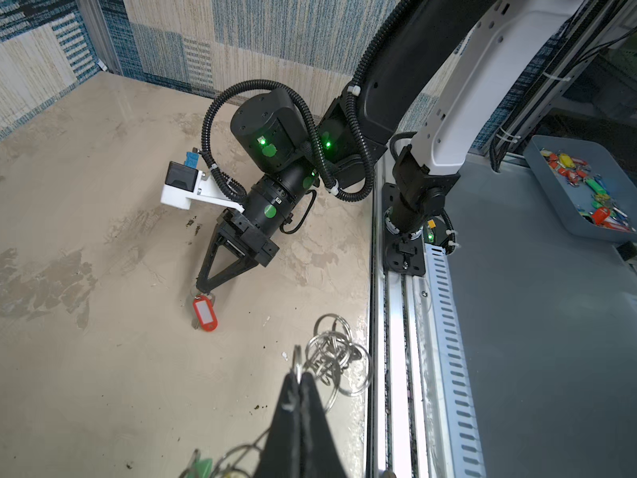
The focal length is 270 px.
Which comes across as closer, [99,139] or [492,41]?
[492,41]

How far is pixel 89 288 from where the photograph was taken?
344 millimetres

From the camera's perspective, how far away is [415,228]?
0.47 m

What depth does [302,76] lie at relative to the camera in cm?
65.1

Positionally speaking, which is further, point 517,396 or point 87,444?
point 517,396

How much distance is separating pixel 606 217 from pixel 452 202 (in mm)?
339

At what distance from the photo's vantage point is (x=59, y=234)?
37.5cm

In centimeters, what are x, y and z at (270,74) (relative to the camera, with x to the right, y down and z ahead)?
(-12.3, -38.8, 65.5)

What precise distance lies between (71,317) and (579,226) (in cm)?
90.1

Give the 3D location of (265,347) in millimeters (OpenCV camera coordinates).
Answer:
(-72, 135, 356)

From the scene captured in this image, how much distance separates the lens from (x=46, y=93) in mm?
534

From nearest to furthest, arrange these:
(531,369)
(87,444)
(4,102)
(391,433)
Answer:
(87,444) → (391,433) → (531,369) → (4,102)

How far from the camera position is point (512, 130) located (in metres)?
0.67

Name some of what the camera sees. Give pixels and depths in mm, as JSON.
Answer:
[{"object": "red-tagged key", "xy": [204, 313], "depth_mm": 340}]

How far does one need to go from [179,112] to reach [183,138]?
9.5cm

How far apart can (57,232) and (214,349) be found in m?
0.30

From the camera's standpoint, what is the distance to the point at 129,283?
360mm

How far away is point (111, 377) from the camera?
0.30 meters
